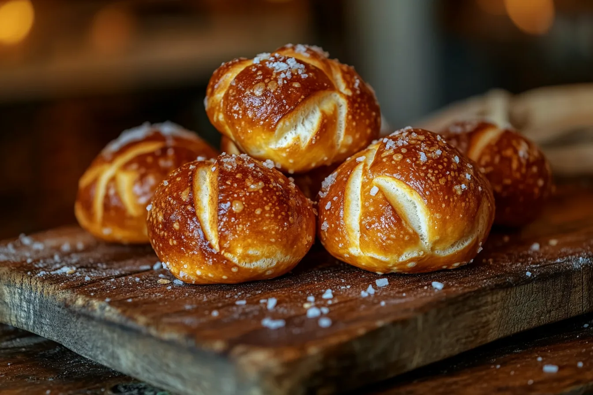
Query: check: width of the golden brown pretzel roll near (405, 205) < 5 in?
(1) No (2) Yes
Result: 2
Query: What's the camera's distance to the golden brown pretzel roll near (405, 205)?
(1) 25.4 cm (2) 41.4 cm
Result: 2
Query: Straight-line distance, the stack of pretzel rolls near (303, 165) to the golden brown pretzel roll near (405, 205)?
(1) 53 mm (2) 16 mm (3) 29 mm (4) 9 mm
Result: 1
